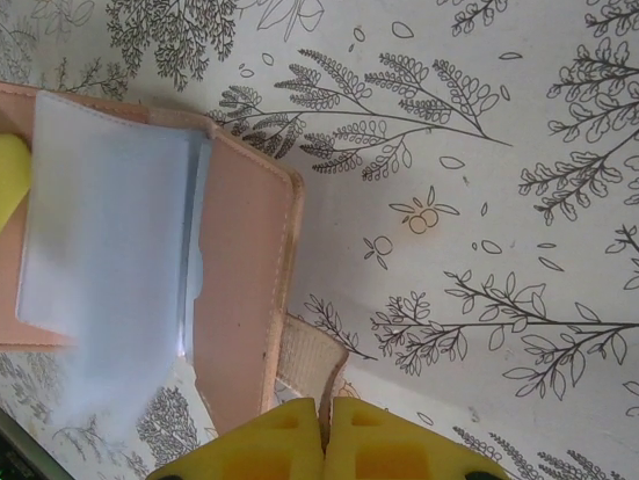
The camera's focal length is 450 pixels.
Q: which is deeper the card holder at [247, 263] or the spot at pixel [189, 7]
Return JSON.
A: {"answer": "spot at pixel [189, 7]"}
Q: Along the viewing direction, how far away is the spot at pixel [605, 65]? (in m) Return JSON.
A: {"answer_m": 0.094}
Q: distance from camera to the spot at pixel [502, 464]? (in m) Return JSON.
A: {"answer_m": 0.120}
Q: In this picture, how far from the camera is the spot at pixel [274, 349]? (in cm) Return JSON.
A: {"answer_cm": 12.4}
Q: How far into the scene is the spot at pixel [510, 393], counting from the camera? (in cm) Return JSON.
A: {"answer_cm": 11.6}
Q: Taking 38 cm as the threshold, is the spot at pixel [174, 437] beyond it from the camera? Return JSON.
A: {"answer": false}
